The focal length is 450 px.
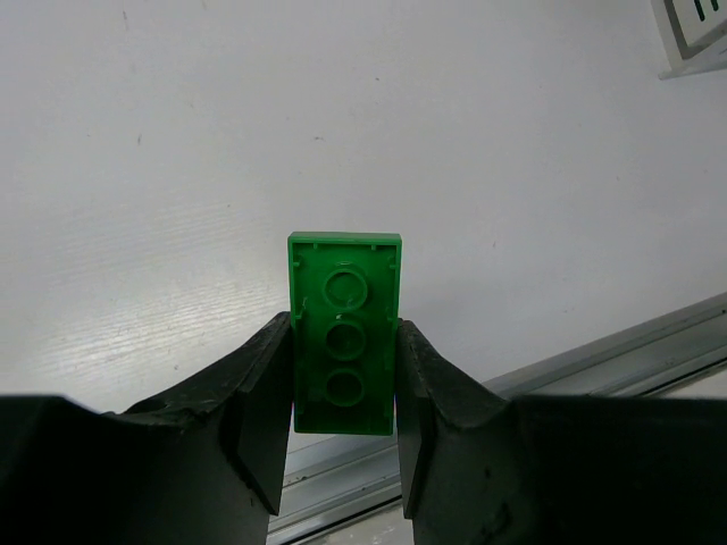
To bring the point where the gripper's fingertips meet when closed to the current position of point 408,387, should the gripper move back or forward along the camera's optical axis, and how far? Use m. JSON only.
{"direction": "back", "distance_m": 0.054}

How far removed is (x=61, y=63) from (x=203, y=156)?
0.130 meters

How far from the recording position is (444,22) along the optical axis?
40.9 centimetres

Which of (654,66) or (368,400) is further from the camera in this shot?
(654,66)

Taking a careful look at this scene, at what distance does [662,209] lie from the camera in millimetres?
426

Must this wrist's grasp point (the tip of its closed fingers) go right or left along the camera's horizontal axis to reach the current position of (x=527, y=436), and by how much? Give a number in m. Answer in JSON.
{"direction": "right", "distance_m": 0.020}

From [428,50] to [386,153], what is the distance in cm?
10.9

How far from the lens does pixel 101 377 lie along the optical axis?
32.7cm

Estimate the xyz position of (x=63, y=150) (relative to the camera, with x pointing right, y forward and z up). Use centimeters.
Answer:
(-23.1, 33.9, 9.7)

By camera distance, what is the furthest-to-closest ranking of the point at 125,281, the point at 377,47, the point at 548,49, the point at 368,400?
1. the point at 548,49
2. the point at 377,47
3. the point at 125,281
4. the point at 368,400

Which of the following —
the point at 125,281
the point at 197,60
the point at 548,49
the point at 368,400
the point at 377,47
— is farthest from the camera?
the point at 548,49

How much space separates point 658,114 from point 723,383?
26.4 cm

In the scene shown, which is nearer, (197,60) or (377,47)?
(197,60)

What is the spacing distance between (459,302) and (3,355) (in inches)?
13.70

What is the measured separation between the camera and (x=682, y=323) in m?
0.420

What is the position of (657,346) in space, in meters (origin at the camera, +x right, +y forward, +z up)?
(0.275, 0.414, -0.066)

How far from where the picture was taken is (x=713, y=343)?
427 millimetres

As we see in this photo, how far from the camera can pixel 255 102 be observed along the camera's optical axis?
14.53 inches

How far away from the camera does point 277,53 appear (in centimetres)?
37.7

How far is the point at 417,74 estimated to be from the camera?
398 mm

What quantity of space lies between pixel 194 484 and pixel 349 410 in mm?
84

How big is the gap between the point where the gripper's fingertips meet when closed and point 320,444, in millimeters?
233

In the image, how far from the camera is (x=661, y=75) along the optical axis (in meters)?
0.441

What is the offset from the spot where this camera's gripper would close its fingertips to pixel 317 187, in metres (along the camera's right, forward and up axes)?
(-0.032, 0.221, 0.090)

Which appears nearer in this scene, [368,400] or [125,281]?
[368,400]

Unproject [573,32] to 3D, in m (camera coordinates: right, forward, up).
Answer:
(0.205, 0.432, 0.239)

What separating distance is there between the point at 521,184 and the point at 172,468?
40.2cm
